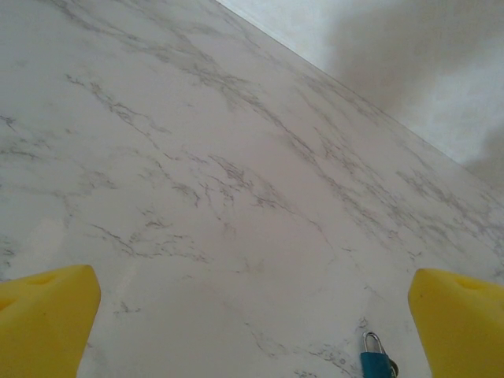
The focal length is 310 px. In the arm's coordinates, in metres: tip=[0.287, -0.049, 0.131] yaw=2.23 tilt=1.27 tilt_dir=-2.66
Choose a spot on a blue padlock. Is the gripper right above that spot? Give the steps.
Blue padlock: at (376, 364)
Spot straight below the gripper: (149, 357)
Offset right in the image ~ 0.172 m
Offset up in the image ~ 0.013 m (measured in the arm's xy plane; from this camera angle, the point appears below the landing spot)
Image right, in the arm's axes = (cos(yaw), sin(yaw)) = (cos(2.23), sin(2.23)) = (-0.612, 0.790)
Image up, in the arm's axes = (-sin(yaw), cos(yaw)) = (-0.790, -0.612)
Move = offset right * image right + offset up * image up = 0.172 * (-0.612, 0.790) + 0.013 * (-0.790, -0.612) = (-0.116, 0.128) m
Goal = tip + move = (0.287, -0.049) + (-0.116, 0.128) = (0.171, 0.079) m
Distance to move = sqrt((-0.116)**2 + 0.128**2) = 0.173 m
Lined up (within 0.02 m)? 0.173 >= 0.02, so no
